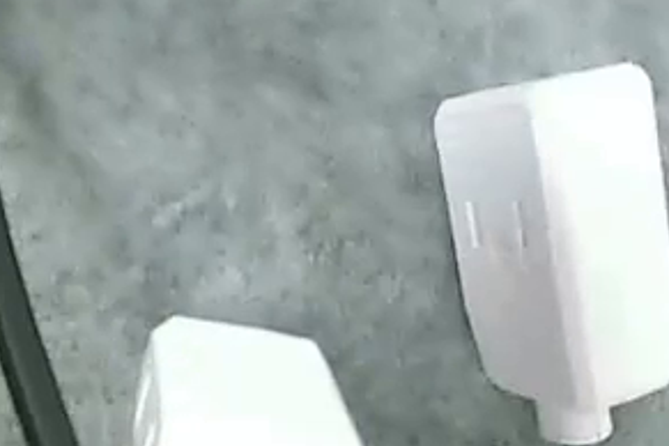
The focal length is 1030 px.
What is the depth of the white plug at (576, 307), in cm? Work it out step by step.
True size ≈ 5.6 cm
Edges: (538, 81), (599, 439)
Size in pixels = √((599 - 538)² + (439 - 81)²) = 363 px
Distance = focal length · true size / size in pixels = 1030 · 5.6 / 363 = 15.9 cm
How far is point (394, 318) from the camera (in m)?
0.171
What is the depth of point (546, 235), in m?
0.147
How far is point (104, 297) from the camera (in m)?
0.159
